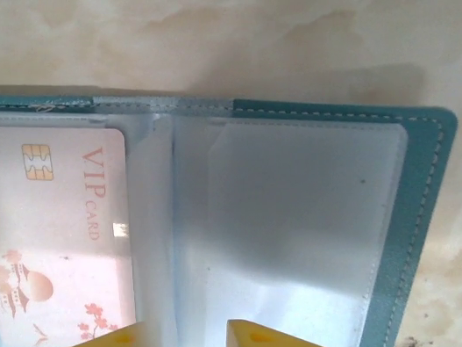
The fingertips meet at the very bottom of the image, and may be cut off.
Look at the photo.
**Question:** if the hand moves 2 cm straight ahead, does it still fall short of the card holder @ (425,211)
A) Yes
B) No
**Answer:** A

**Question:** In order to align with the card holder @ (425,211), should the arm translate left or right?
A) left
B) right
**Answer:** B

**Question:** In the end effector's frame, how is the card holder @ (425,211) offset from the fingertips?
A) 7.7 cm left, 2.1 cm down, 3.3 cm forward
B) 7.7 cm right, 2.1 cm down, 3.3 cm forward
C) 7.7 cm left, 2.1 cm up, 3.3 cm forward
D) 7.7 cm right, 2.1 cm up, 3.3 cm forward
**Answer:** D

